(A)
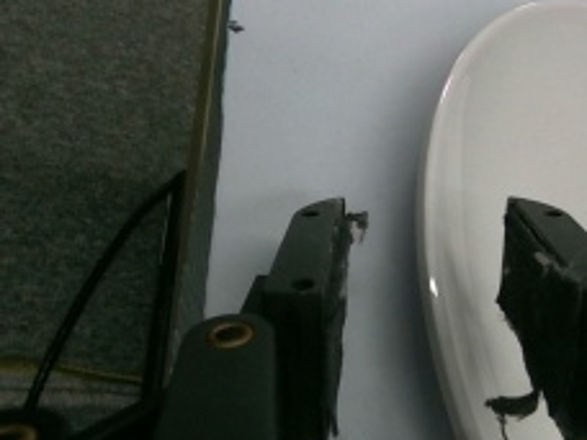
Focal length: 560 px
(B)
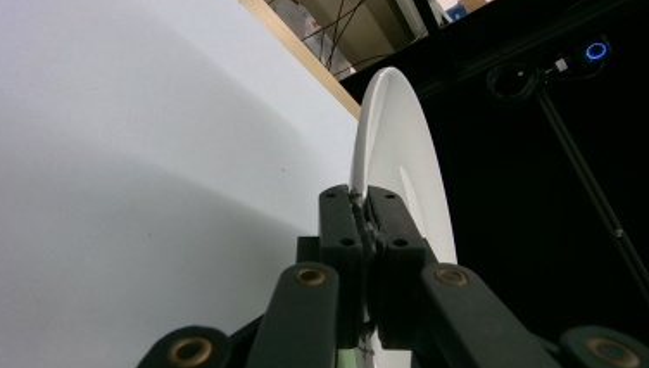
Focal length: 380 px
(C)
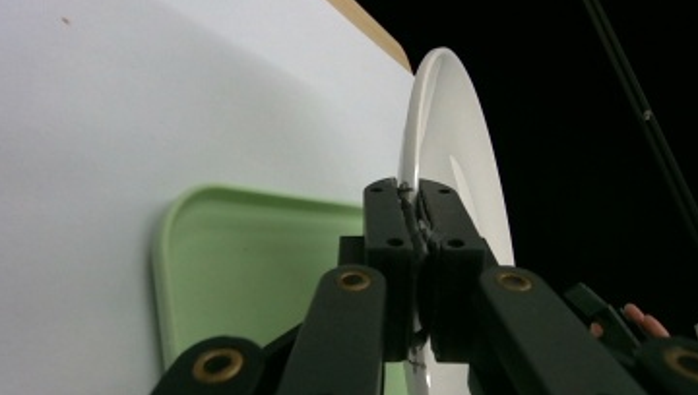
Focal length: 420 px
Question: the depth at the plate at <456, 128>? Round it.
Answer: 23 cm.

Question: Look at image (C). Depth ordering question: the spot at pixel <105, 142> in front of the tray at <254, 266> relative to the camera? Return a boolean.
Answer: True

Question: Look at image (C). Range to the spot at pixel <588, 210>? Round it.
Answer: 106 cm.

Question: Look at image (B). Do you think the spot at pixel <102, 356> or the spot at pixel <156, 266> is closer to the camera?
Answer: The spot at pixel <102, 356>.

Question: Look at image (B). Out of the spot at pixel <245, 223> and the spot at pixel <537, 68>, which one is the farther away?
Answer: The spot at pixel <537, 68>.

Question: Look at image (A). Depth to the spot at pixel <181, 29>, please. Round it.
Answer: 87 cm.

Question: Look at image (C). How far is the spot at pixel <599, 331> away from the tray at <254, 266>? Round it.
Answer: 40 cm.

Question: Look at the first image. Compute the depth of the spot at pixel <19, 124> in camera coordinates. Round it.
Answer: 72 cm.

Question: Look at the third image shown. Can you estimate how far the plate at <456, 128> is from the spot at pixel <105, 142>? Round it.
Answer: 17 cm.

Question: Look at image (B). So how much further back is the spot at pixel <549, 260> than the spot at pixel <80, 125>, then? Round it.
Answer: 96 cm.

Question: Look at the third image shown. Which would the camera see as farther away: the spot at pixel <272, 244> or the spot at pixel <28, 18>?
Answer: The spot at pixel <272, 244>.

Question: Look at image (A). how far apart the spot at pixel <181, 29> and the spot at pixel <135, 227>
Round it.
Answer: 32 cm.

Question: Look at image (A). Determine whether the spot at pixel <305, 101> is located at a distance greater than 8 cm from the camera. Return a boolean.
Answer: True

